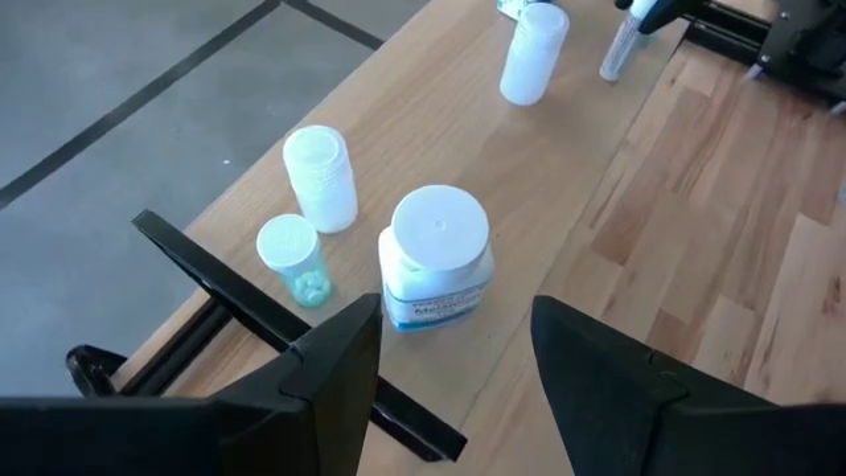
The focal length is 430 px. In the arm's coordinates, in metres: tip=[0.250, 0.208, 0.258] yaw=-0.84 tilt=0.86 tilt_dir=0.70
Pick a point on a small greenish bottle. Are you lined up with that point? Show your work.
Small greenish bottle: at (294, 259)
Spot straight below the gripper: (439, 398)
Offset right in the picture ≈ -0.065 m
Offset up in the picture ≈ 0.047 m
Picture right, in the arm's axes = (cos(yaw), sin(yaw)) = (cos(-0.84), sin(-0.84)) = (0.667, -0.745)
Picture up, in the arm's axes = (-sin(yaw), cos(yaw)) = (0.745, 0.667)
Move = offset right · picture right + offset up · picture up = -0.065 · (0.667, -0.745) + 0.047 · (0.745, 0.667) = (-0.008, 0.080) m
Target = tip + move = (0.250, 0.208) + (-0.008, 0.080) = (0.242, 0.288) m
Distance to move = √((-0.008)² + 0.080²) = 0.080 m
Lined up (within 0.02 m)? 0.080 ≥ 0.02, so no
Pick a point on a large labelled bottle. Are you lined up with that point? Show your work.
Large labelled bottle: at (436, 258)
Spot straight below the gripper: (439, 398)
Offset right in the picture ≈ -0.004 m
Offset up in the picture ≈ 0.039 m
Picture right, in the arm's axes = (cos(yaw), sin(yaw)) = (cos(-0.84), sin(-0.84)) = (0.667, -0.745)
Picture up, in the arm's axes = (-sin(yaw), cos(yaw)) = (0.745, 0.667)
Move = offset right · picture right + offset up · picture up = -0.004 · (0.667, -0.745) + 0.039 · (0.745, 0.667) = (0.026, 0.029) m
Target = tip + move = (0.250, 0.208) + (0.026, 0.029) = (0.276, 0.237) m
Distance to move = √(0.026² + 0.029²) = 0.039 m
Lined up (within 0.02 m)? 0.039 ≥ 0.02, so no
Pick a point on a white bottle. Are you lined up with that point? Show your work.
White bottle: at (321, 177)
Spot straight below the gripper: (439, 398)
Offset right in the picture ≈ -0.060 m
Offset up in the picture ≈ 0.097 m
Picture right, in the arm's axes = (cos(yaw), sin(yaw)) = (cos(-0.84), sin(-0.84)) = (0.667, -0.745)
Picture up, in the arm's axes = (-sin(yaw), cos(yaw)) = (0.745, 0.667)
Move = offset right · picture right + offset up · picture up = -0.060 · (0.667, -0.745) + 0.097 · (0.745, 0.667) = (0.032, 0.109) m
Target = tip + move = (0.250, 0.208) + (0.032, 0.109) = (0.282, 0.317) m
Distance to move = √(0.032² + 0.109²) = 0.114 m
Lined up (within 0.02 m)? 0.114 ≥ 0.02, so no
